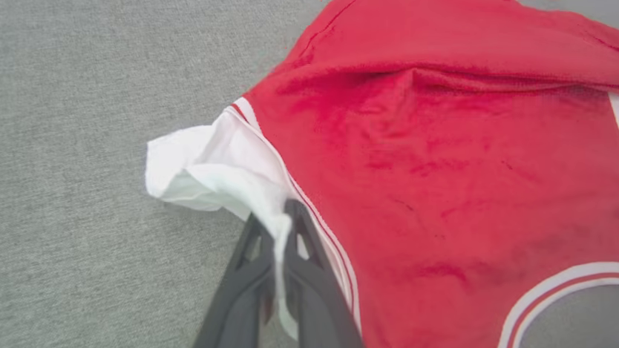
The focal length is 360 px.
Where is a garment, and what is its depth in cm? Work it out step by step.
Pixel: (481, 131)
Edge pixels: (308, 28), (616, 284)
Apparent span = √((616 - 308)² + (284 - 28)²) = 400 px
Real span ≈ 27.4 cm
Depth = focal length × real span / apparent span = 360 × 27.4 / 400 = 24.7 cm
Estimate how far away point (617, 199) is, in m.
0.246
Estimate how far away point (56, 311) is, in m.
0.158
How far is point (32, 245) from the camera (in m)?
0.166
